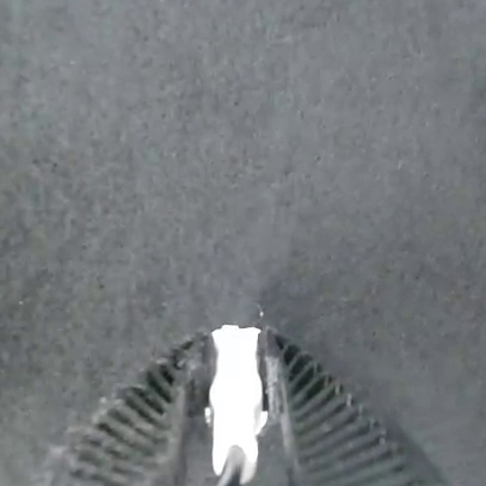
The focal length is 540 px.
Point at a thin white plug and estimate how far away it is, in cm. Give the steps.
Location: (235, 398)
Opposite edges: (209, 402), (261, 406)
Size in pixels = √((261 − 209)² + (406 − 402)²) = 52 px
Real size ≈ 1.1 cm
Distance from the camera = focal length × real size / size in pixels = 540 × 1.1 / 52 = 11.4 cm
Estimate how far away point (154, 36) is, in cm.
12.5
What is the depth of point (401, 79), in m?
0.128
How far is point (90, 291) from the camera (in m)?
0.136
